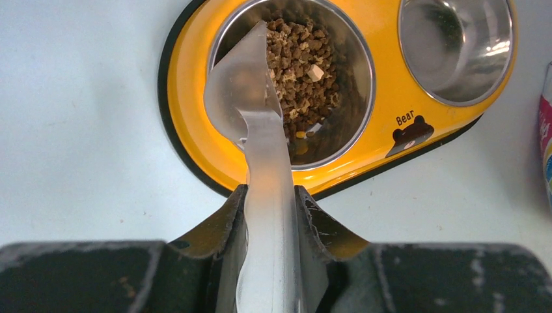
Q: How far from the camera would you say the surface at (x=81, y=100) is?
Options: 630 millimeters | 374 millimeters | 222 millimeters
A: 222 millimeters
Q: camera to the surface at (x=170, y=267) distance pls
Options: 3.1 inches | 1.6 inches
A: 1.6 inches
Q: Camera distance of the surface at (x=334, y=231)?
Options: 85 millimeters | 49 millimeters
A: 85 millimeters
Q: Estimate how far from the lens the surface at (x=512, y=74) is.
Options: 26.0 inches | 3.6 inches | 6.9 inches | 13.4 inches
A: 13.4 inches
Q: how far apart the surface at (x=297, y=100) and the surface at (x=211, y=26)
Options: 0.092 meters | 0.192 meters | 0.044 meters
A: 0.092 meters
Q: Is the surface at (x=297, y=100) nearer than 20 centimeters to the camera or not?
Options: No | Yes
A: No
